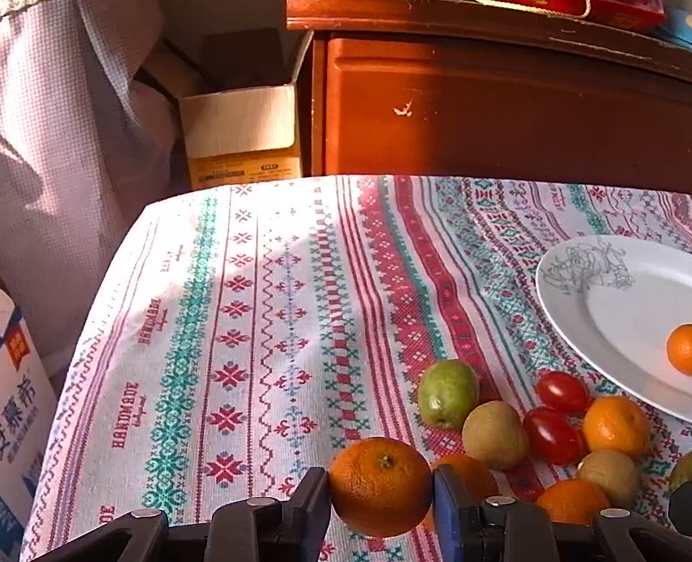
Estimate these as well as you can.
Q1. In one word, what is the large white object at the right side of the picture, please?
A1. Plate

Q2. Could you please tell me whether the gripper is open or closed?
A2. The gripper is closed around a round orange fruit.

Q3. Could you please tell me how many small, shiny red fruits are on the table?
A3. There are two small, shiny red fruits.

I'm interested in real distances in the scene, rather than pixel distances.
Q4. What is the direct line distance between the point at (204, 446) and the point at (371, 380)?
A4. 87 mm

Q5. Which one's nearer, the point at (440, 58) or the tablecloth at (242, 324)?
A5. the tablecloth at (242, 324)

